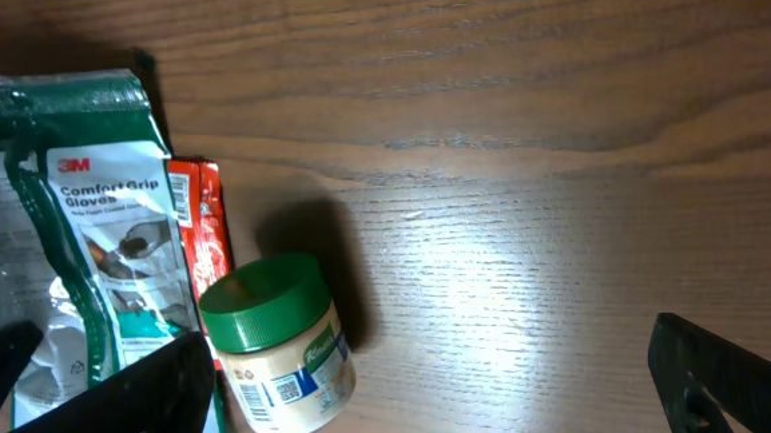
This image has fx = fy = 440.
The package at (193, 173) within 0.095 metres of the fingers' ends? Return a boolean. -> False
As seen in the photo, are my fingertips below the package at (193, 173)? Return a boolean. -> True
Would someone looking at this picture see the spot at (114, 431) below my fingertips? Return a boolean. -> True
